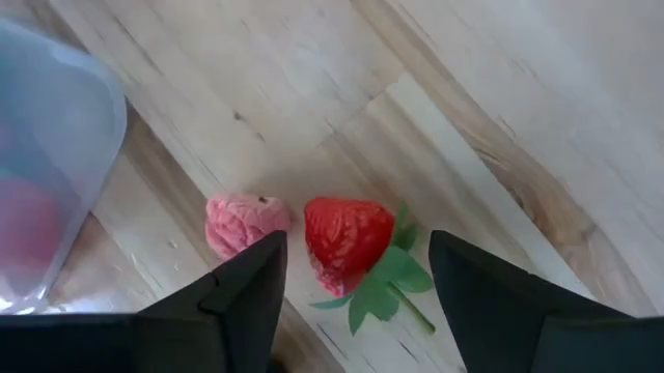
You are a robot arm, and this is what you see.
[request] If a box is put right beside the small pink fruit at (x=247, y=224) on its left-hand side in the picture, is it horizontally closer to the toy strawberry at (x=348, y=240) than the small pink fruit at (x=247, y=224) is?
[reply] no
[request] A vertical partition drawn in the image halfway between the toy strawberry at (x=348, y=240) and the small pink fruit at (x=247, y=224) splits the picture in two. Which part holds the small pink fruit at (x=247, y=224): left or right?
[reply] left
